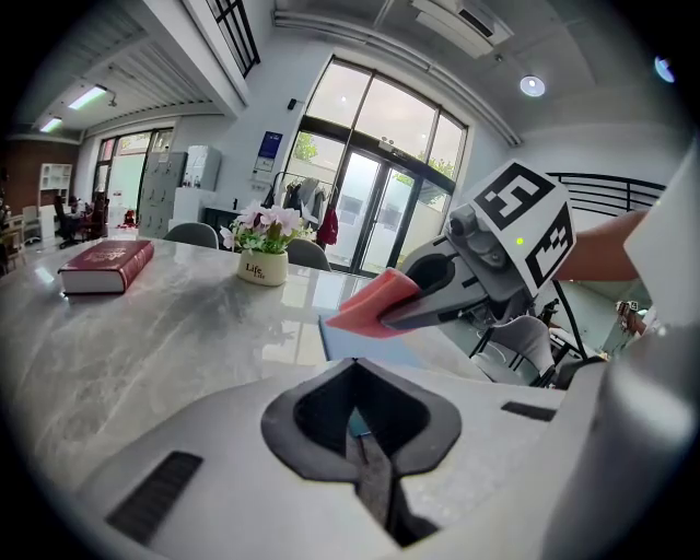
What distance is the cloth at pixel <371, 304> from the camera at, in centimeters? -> 15 centimeters
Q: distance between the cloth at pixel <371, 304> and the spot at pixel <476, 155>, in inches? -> 197 inches
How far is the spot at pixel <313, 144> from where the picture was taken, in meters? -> 2.57 meters
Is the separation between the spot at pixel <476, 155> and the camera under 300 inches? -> yes
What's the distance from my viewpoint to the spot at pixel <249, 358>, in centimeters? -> 18 centimeters
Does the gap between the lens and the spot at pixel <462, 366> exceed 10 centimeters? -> yes
